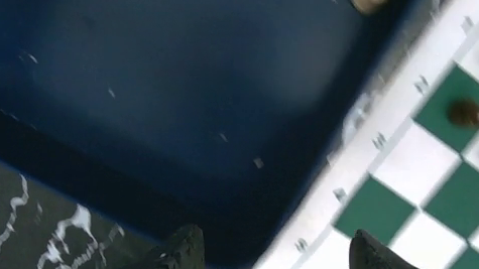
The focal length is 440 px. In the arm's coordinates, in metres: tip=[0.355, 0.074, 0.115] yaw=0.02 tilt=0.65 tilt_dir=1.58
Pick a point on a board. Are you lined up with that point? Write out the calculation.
Board: pixel (406, 186)
Where the gripper would land if lowered vertically: (276, 178)
Offset right in the picture ≈ 0.074 m
Offset up in the picture ≈ -0.005 m
Picture right, in the arm's axes = (cos(yaw), sin(yaw)) = (cos(0.02), sin(0.02)) = (1.000, 0.020)
Picture up, in the arm's axes = (-sin(yaw), cos(yaw)) = (-0.020, 1.000)
Move = offset right × picture right + offset up × picture up = 0.074 × (1.000, 0.020) + (-0.005) × (-0.020, 1.000) = (0.074, -0.004) m
New position = tip + move = (0.355, 0.074) + (0.074, -0.004) = (0.429, 0.070) m
Distance to move = √(0.074² + (-0.004)²) = 0.074 m
Lined up (within 0.02 m)? 0.074 ≥ 0.02, so no
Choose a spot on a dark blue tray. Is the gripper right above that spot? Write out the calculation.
Dark blue tray: pixel (148, 65)
Where the gripper would land if lowered vertically: (276, 178)
Offset right in the picture ≈ -0.067 m
Offset up in the picture ≈ 0.060 m
Picture right, in the arm's axes = (cos(yaw), sin(yaw)) = (cos(0.02), sin(0.02)) = (1.000, 0.020)
Picture up, in the arm's axes = (-sin(yaw), cos(yaw)) = (-0.020, 1.000)
Move = offset right × picture right + offset up × picture up = -0.067 × (1.000, 0.020) + 0.060 × (-0.020, 1.000) = (-0.068, 0.059) m
New position = tip + move = (0.355, 0.074) + (-0.068, 0.059) = (0.287, 0.133) m
Distance to move = √((-0.068)² + 0.059²) = 0.090 m
Lined up (within 0.02 m)? 0.090 ≥ 0.02, so no
